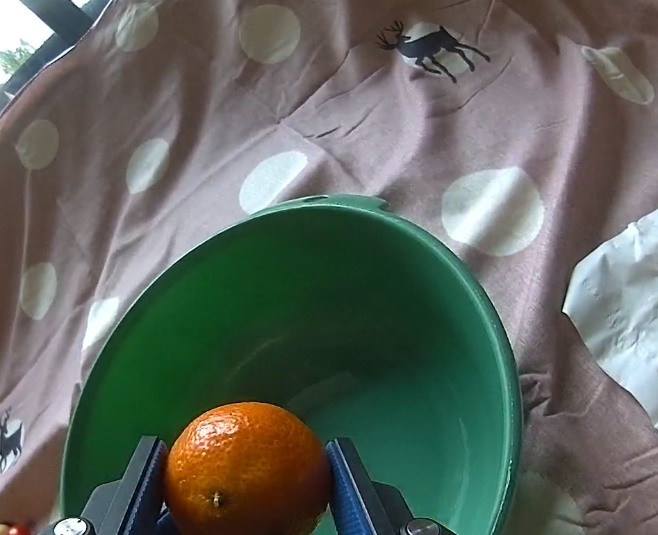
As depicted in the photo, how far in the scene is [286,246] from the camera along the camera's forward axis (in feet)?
0.671

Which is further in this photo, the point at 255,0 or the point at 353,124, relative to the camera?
the point at 255,0

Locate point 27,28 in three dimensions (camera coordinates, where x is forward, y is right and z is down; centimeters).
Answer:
(82.8, -76.0, -71.2)

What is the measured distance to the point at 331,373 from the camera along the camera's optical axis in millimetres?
221

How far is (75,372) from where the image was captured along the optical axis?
1.110 ft

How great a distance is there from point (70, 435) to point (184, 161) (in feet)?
1.029

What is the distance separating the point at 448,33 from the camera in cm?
34.7

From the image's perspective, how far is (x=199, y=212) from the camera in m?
0.374

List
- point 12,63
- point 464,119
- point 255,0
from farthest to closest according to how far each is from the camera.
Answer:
point 12,63, point 255,0, point 464,119

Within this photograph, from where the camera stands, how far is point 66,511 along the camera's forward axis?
148mm

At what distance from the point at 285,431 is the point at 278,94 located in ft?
1.227

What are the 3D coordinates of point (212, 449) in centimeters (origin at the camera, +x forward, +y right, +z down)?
(9.2, -2.7, 4.3)

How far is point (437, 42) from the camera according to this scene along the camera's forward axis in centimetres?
34.4

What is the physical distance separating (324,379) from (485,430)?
0.097m

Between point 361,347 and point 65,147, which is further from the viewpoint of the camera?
point 65,147

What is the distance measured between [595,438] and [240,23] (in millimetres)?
463

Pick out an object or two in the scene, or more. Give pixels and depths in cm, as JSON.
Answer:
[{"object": "cloth", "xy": [319, 91], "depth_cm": 38.7}]

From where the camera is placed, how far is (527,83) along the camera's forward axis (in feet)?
0.984
